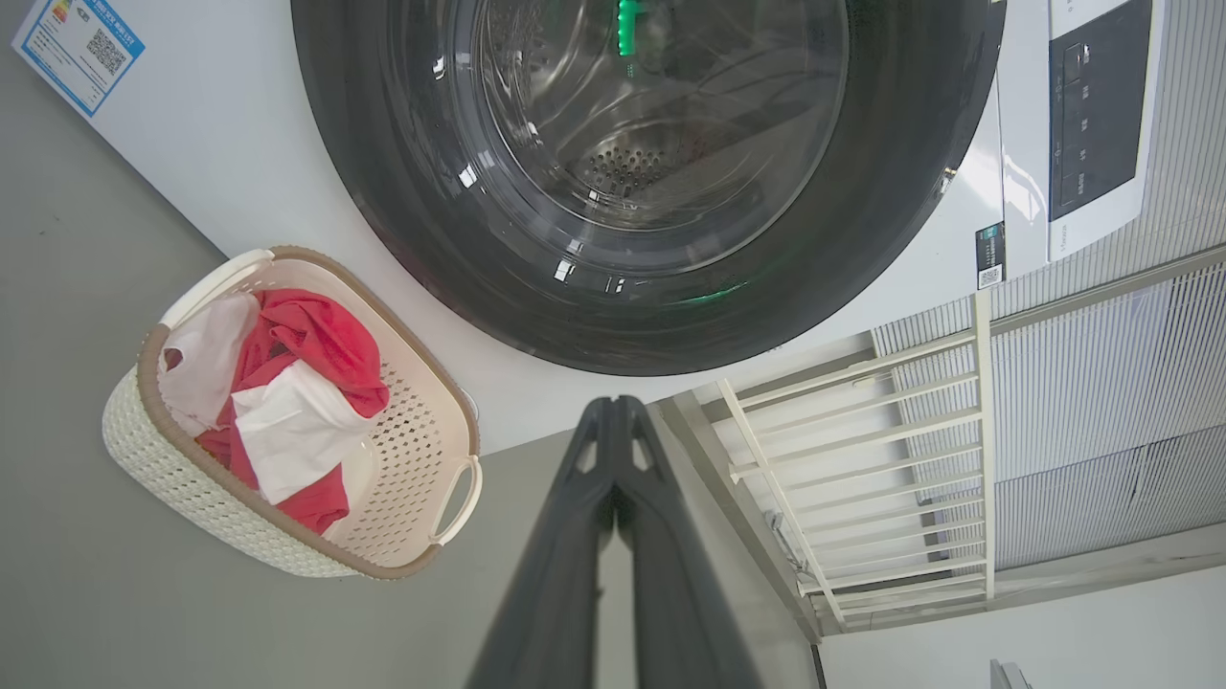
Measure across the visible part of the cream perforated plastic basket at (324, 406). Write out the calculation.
True size ≈ 24.2 cm
Edges: (217, 536), (396, 319)
Size in the image = √((396 - 217)² + (536 - 319)²) = 281 px
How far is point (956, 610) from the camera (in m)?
1.991
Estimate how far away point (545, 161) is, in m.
0.420
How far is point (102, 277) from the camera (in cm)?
37.6
